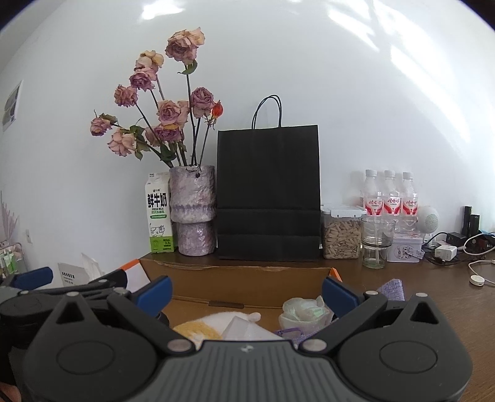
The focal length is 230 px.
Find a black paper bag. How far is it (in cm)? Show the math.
Location: (268, 192)
Endpoints: (217, 177), (319, 177)
Size in the image = 319 − 217 = 102 px
True size ≈ 24.7 cm
Distance from the camera = focal length × true size ÷ size in the image = 230 × 24.7 ÷ 102 = 55.7 cm
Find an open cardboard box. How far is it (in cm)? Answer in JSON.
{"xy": [241, 280], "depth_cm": 34.6}
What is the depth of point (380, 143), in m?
0.560
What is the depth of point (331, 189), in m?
0.618
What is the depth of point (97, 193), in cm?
77.1
